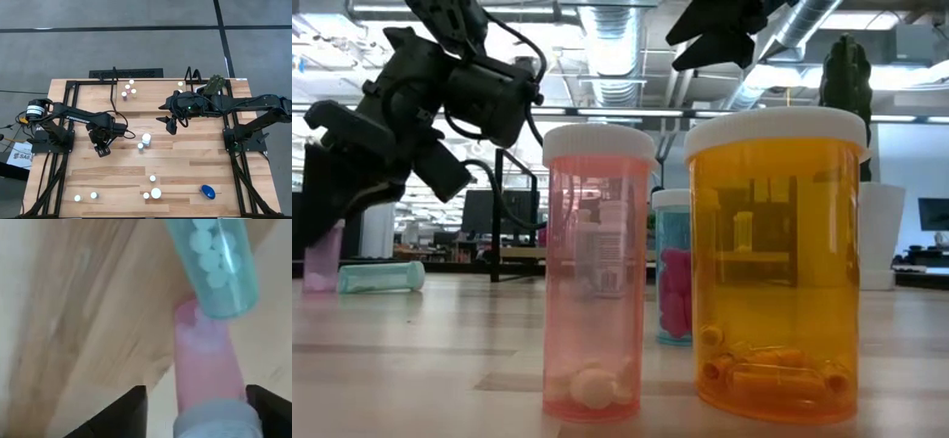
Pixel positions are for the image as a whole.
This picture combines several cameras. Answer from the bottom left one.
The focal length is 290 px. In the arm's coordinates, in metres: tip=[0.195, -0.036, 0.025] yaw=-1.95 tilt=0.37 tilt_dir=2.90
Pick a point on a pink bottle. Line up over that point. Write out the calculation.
Pink bottle: pixel (207, 378)
Going straight down, the gripper lands at: (195, 399)
Offset right in the image ≈ 0.002 m
Offset up in the image ≈ 0.018 m
Image right, in the arm's axes = (cos(yaw), sin(yaw)) = (cos(-1.95), sin(-1.95)) = (-0.370, -0.929)
Image up, in the arm's axes = (-sin(yaw), cos(yaw)) = (0.929, -0.370)
Move = offset right × image right + offset up × image up = 0.002 × (-0.370, -0.929) + 0.018 × (0.929, -0.370) = (0.016, -0.009) m
New position = tip + move = (0.195, -0.036) + (0.016, -0.009) = (0.211, -0.045) m
Length of the move = √(0.016² + (-0.009)²) = 0.018 m
Lined up to begin with (within 0.02 m)? 0.018 < 0.02, so yes
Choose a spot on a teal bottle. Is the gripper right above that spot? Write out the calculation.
Teal bottle: pixel (204, 244)
Going straight down, the gripper lands at: (195, 399)
Offset right in the image ≈ 0.002 m
Offset up in the image ≈ 0.052 m
Image right, in the arm's axes = (cos(yaw), sin(yaw)) = (cos(-1.95), sin(-1.95)) = (-0.370, -0.929)
Image up, in the arm's axes = (-sin(yaw), cos(yaw)) = (0.929, -0.370)
Move = offset right × image right + offset up × image up = 0.002 × (-0.370, -0.929) + 0.052 × (0.929, -0.370) = (0.048, -0.021) m
New position = tip + move = (0.195, -0.036) + (0.048, -0.021) = (0.243, -0.057) m
Length of the move = √(0.048² + (-0.021)²) = 0.052 m
Lined up (within 0.02 m)? 0.052 ≥ 0.02, so no
